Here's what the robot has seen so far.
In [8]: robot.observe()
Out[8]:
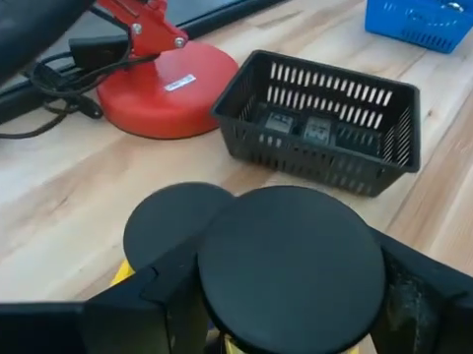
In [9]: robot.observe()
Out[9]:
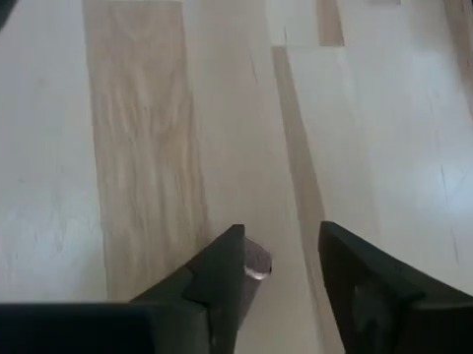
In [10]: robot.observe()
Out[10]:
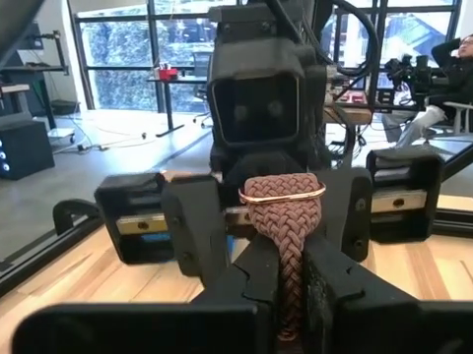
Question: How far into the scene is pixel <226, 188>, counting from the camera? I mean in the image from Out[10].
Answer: Approximately 172 millimetres.

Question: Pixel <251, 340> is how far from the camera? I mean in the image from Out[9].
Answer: It's 144 millimetres away.

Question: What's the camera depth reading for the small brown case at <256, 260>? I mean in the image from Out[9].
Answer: About 144 millimetres.

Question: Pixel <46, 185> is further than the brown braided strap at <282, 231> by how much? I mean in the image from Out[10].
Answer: Depth difference is 2973 millimetres.

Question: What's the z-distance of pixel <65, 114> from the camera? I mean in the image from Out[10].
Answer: It's about 5038 millimetres away.

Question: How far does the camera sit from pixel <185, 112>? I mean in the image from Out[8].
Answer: About 289 millimetres from the camera.

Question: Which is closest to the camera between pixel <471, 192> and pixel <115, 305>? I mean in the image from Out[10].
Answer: The closer one is pixel <115, 305>.

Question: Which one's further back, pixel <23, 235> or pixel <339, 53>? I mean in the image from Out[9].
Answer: The more distant is pixel <339, 53>.

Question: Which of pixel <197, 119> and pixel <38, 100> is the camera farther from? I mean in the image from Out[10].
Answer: That's pixel <197, 119>.

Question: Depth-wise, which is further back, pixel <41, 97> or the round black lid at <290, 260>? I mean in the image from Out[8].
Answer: The more distant is pixel <41, 97>.

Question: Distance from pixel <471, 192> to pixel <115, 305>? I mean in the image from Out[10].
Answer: I get 2967 millimetres.

